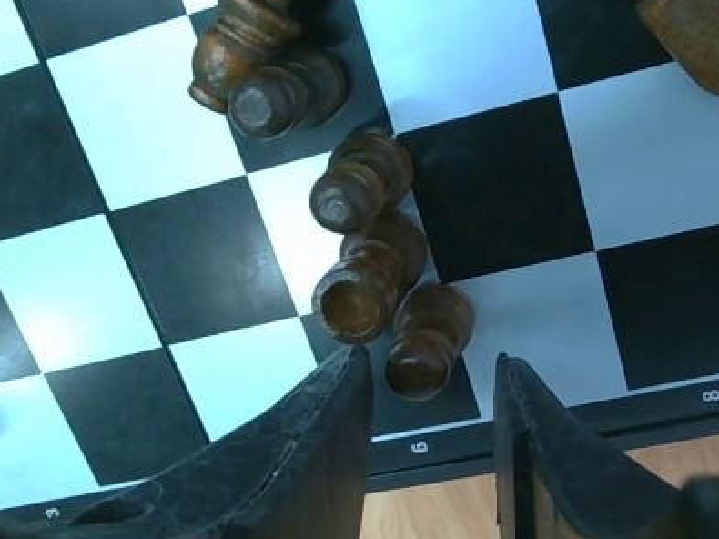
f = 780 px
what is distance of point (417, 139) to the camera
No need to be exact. Around 15 cm
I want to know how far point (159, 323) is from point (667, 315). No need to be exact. Around 11 cm
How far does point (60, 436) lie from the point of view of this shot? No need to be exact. Around 19 cm
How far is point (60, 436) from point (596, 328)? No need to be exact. Around 13 cm
